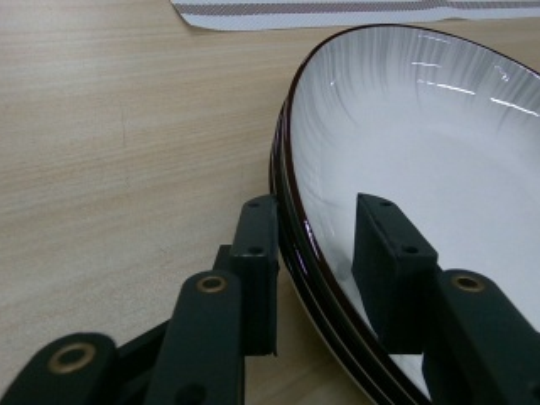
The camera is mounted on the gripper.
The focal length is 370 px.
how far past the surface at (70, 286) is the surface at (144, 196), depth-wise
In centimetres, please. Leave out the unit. 2.3
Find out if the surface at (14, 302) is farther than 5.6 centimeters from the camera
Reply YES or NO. YES.
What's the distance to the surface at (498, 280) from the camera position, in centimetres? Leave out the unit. 14.9
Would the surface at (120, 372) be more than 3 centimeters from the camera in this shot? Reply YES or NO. YES.
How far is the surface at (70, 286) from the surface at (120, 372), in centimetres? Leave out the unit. 6.9
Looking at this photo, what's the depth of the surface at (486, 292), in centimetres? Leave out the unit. 6.1
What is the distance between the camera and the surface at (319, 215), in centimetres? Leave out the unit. 12.5
